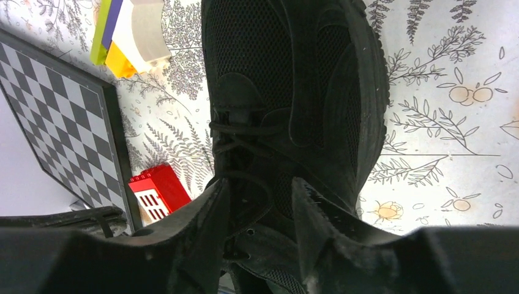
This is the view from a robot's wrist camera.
The TCP must translate sideways to align with the checkerboard at pixel x=62, y=100, by 27.7 cm left.
The TCP must translate sideways to align with the green block at pixel x=98, y=52, by 15.5 cm left.
The TCP must translate sideways to align with the shoe at pixel x=298, y=85, by 1.8 cm right.
